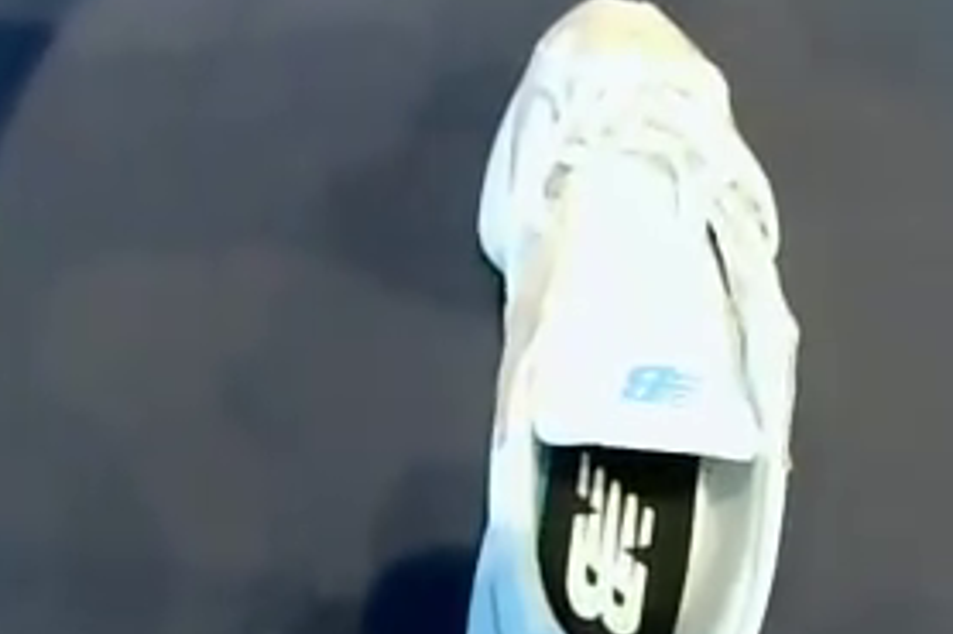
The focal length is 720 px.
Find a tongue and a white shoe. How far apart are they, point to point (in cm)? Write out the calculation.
Tongue: pixel (639, 364), depth ≈ 19.0 cm
White shoe: pixel (625, 224), depth ≈ 20.7 cm
Offset in the image plane ≈ 4.3 cm
Depth offset = 20.7 - 19.0 = 1.7 cm
Straight-line distance = √(offset in the image plane² + depth offset²) = √(4.3² + 1.7²) = 4.6 cm
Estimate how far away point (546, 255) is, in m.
0.220
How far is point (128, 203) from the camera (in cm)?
29.3
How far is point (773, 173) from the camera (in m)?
0.315
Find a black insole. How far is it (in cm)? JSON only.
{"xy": [618, 515], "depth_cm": 24.5}
